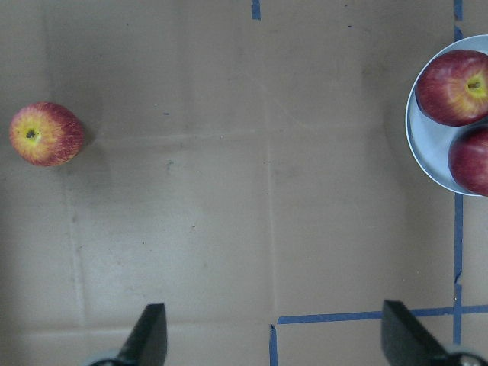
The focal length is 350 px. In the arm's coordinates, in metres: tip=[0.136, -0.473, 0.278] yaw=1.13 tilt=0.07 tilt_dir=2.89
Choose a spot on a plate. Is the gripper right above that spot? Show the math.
Plate: at (429, 137)
Going straight down, the gripper lands at: (259, 220)
Offset right in the image ≈ 0.202 m
Offset up in the image ≈ 0.096 m
Image right, in the arm's axes = (cos(yaw), sin(yaw)) = (cos(1.13), sin(1.13)) = (0.427, 0.904)
Image up, in the arm's axes = (-sin(yaw), cos(yaw)) = (-0.904, 0.427)
Move = offset right · image right + offset up · image up = 0.202 · (0.427, 0.904) + 0.096 · (-0.904, 0.427) = (-0.001, 0.224) m
New position = tip + move = (0.136, -0.473) + (-0.001, 0.224) = (0.135, -0.249) m
Length of the move = √((-0.001)² + 0.224²) = 0.224 m
Lined up (within 0.02 m)? 0.224 ≥ 0.02, so no
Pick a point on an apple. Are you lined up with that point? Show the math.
Apple: at (46, 133)
Going straight down, the gripper lands at: (259, 220)
Offset right in the image ≈ -0.223 m
Offset up in the image ≈ 0.105 m
Image right, in the arm's axes = (cos(yaw), sin(yaw)) = (cos(1.13), sin(1.13)) = (0.427, 0.904)
Image up, in the arm's axes = (-sin(yaw), cos(yaw)) = (-0.904, 0.427)
Move = offset right · image right + offset up · image up = -0.223 · (0.427, 0.904) + 0.105 · (-0.904, 0.427) = (-0.190, -0.157) m
New position = tip + move = (0.136, -0.473) + (-0.190, -0.157) = (-0.054, -0.630) m
Length of the move = √((-0.190)² + (-0.157)²) = 0.246 m
Lined up (within 0.02 m)? 0.246 ≥ 0.02, so no
